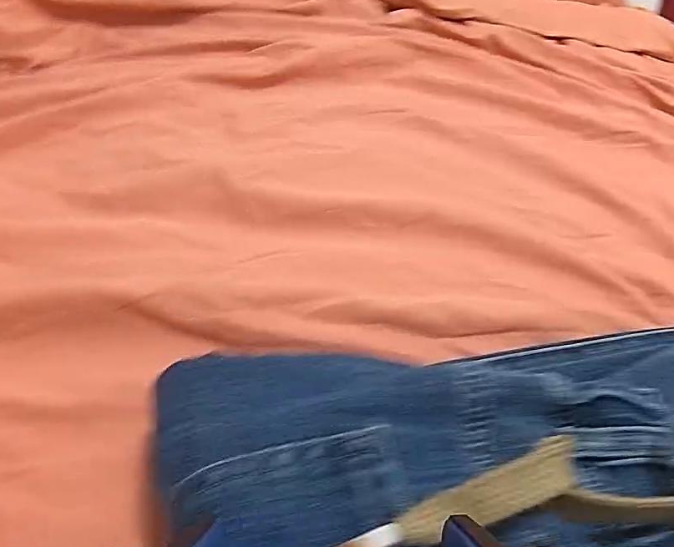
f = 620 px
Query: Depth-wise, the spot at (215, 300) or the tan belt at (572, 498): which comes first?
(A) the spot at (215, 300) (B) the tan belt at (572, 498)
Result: B
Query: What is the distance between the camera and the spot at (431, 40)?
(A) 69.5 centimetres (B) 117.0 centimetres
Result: A
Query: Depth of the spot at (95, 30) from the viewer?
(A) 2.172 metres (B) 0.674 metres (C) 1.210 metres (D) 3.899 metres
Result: B
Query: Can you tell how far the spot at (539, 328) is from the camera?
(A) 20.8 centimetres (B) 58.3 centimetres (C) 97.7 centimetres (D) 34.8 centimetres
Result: D
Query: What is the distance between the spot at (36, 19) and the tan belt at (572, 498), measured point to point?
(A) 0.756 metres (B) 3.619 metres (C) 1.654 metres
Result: A
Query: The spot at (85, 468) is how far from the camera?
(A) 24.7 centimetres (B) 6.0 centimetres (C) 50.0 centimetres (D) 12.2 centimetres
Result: A
